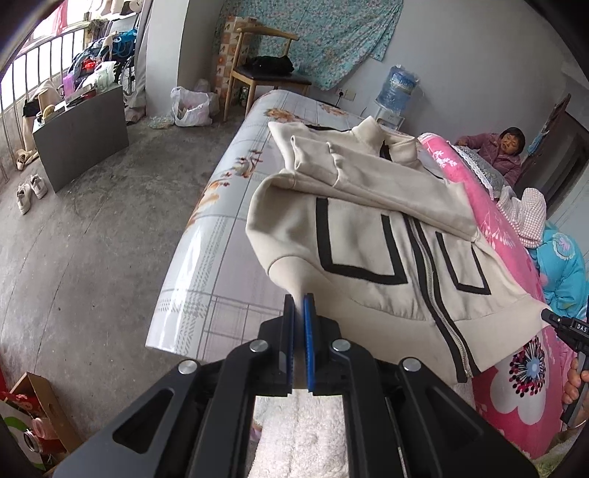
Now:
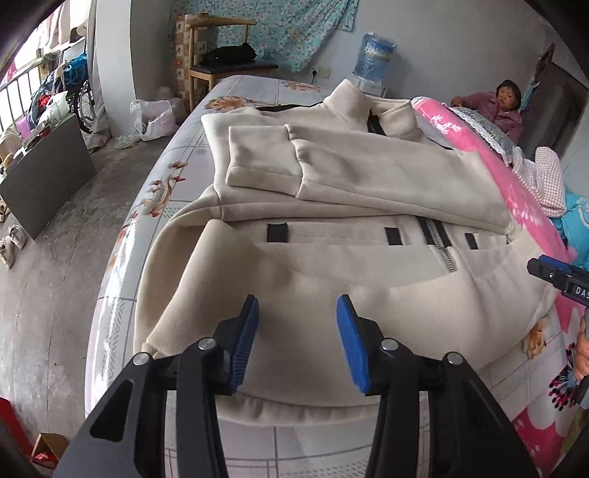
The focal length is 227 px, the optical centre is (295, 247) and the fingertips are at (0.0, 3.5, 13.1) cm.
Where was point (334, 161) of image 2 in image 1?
[356, 171]
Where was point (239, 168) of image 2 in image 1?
[306, 163]
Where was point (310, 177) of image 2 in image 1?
[342, 177]
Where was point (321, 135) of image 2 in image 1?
[349, 153]
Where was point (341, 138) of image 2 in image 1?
[361, 157]
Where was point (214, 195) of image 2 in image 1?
[290, 173]
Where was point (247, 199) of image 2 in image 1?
[308, 180]
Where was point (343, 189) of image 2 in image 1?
[360, 187]
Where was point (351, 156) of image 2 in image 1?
[365, 170]
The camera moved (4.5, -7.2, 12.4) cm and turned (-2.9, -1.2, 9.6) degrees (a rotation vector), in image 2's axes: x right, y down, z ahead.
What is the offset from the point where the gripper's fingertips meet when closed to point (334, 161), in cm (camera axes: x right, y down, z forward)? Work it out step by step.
Match in image 1: (356, 171)
Lens distortion: too large to triangulate
Estimated depth ≈ 21.9 cm
Right of the camera ≈ 4.1 cm
Down from the camera ≈ -8.9 cm
From the fingertips = (right, down, depth) - fingertips = (4.1, -8.9, 21.9) - (0.0, 3.5, 13.1) = (4.1, -12.4, 8.8) cm
Would the fingertips close on that exact spot? no
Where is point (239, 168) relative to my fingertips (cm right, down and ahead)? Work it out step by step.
Match in image 1: (306, 163)
Lens distortion: small
Corrected for the turn = (306, 163) rotated by (2.9, 1.2, -9.6) degrees = (296, 149)
Disparity in x = 296 - 239 = 57 px
Pixels from centre = 296 - 295 = 1 px
Depth = (focal length × move right - pixels from centre × move ahead) / disparity = (227 × 4.5 - 1 × 12.4) / 57 = (1021.5 - 12.4) / 57 = 1009.1 / 57 = 17.7 cm
Right of the camera ≈ -4.6 cm
Down from the camera ≈ -6.6 cm
From the fingertips = (right, down, depth) - fingertips = (-4.6, -6.6, 17.7) - (0.0, 3.5, 13.1) = (-4.6, -10.1, 4.6) cm
Would the fingertips close on that exact spot? no
